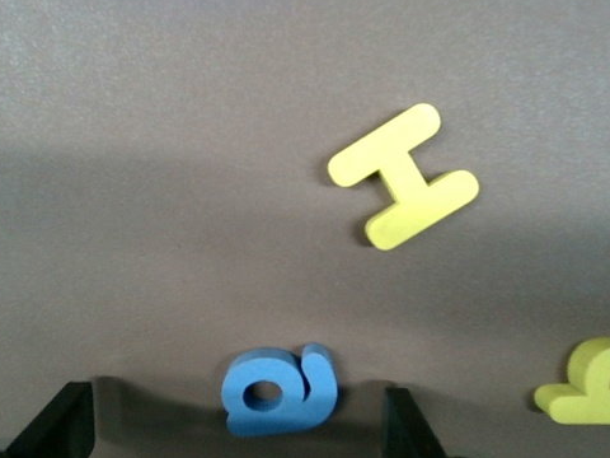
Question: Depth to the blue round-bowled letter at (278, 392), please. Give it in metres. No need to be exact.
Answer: 0.15 metres

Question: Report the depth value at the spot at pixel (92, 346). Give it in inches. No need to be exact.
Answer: 6 inches

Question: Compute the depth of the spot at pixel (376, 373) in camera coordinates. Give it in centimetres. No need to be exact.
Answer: 15 centimetres

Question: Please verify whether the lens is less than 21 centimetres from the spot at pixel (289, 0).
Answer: yep

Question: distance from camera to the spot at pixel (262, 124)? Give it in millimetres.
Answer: 136 millimetres

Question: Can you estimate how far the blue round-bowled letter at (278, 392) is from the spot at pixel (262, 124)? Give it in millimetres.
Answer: 79 millimetres

